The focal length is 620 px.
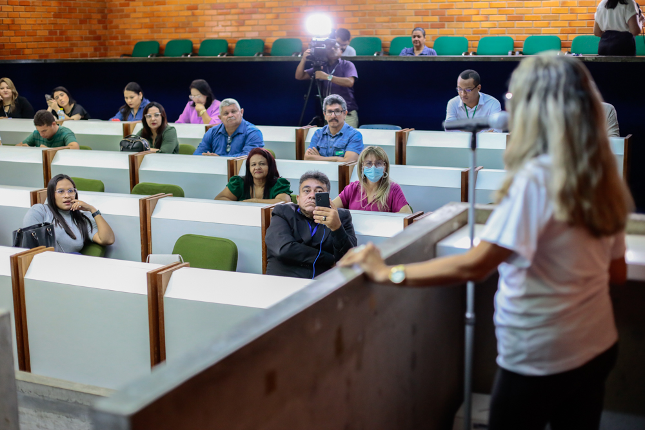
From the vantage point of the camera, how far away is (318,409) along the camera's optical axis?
3.68 feet

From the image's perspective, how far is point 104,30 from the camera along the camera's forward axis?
9.71 meters

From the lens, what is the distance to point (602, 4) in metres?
5.17

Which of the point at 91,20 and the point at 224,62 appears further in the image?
the point at 91,20

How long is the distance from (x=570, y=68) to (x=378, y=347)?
25.7 inches

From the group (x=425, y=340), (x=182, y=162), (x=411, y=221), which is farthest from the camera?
(x=182, y=162)

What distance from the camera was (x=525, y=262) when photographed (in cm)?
103

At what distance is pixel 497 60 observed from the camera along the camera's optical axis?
5973 mm

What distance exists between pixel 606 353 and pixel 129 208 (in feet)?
9.74

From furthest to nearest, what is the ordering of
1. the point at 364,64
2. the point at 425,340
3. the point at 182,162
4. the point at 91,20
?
the point at 91,20, the point at 364,64, the point at 182,162, the point at 425,340

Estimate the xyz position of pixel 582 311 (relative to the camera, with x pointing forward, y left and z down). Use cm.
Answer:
(109, -46, 17)

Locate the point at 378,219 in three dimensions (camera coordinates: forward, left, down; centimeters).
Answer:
(308, -28, 2)

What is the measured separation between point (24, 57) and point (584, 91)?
30.2 feet

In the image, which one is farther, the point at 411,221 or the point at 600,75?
the point at 600,75

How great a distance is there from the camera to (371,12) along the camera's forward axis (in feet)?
27.2

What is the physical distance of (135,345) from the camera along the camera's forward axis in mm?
2416

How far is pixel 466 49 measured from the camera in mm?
7523

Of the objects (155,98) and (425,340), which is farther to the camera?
(155,98)

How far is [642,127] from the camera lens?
561cm

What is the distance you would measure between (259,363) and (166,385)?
0.60ft

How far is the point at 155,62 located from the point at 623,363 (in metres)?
7.22

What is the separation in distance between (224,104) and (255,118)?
2534mm

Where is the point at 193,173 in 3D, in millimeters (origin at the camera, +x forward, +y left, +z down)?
(4383, 909, -295)
